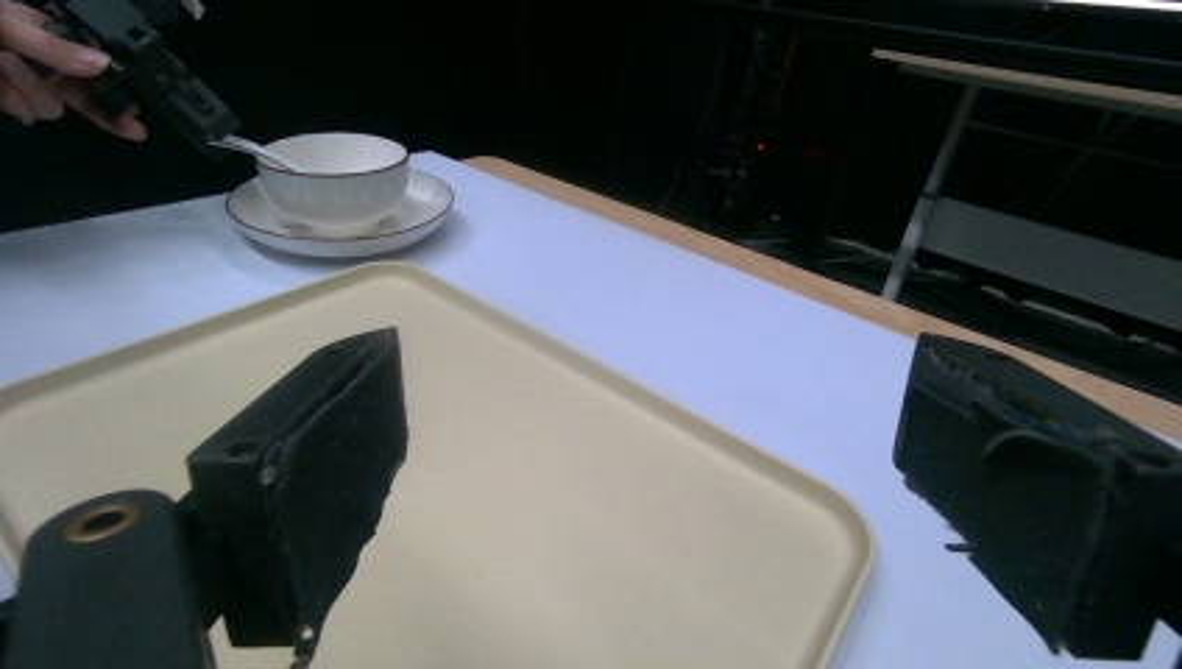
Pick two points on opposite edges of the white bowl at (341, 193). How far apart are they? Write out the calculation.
Actual size: about 10.2 cm
Edge pixels: (263, 183), (405, 183)
Size in pixels = 405 - 263 = 142 px
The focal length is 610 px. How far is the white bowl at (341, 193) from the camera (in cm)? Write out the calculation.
Depth = focal length * actual size / size in pixels = 610 * 10.2 / 142 = 43.8 cm
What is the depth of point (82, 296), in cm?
39.8
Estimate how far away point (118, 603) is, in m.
0.05
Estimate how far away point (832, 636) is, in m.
0.23
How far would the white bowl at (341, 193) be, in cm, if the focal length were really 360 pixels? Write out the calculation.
Depth = focal length * actual size / size in pixels = 360 * 10.2 / 142 = 25.9 cm
